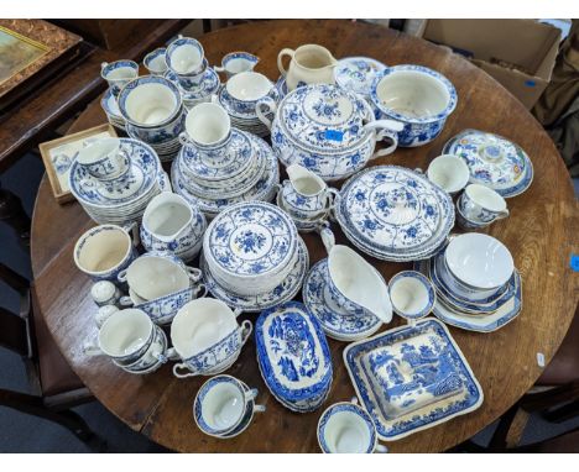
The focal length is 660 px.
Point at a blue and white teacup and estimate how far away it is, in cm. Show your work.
Location: (125, 337)
Edges: (83, 347), (157, 329)
Size in pixels = sqrt((157 - 83)^2 + (347 - 329)^2) = 76 px
True size: about 13.0 cm
Distance = focal length * true size / size in pixels = 660 * 13.0 / 76 = 112.9 cm
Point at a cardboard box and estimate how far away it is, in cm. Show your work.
Location: (504, 51)
Edges: (427, 22), (552, 68)
Size in pixels = sqrt((552 - 427)^2 + (68 - 22)^2) = 133 px
True size: about 39.4 cm
Distance = focal length * true size / size in pixels = 660 * 39.4 / 133 = 195.5 cm
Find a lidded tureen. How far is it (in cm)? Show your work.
Location: (327, 130)
Edges: (257, 114), (396, 145)
Size in pixels = sqrt((396 - 257)^2 + (145 - 114)^2) = 142 px
True size: about 26.5 cm
Distance = focal length * true size / size in pixels = 660 * 26.5 / 142 = 123.2 cm
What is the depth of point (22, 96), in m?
1.648
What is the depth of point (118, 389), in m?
1.126
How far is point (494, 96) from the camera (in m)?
1.511
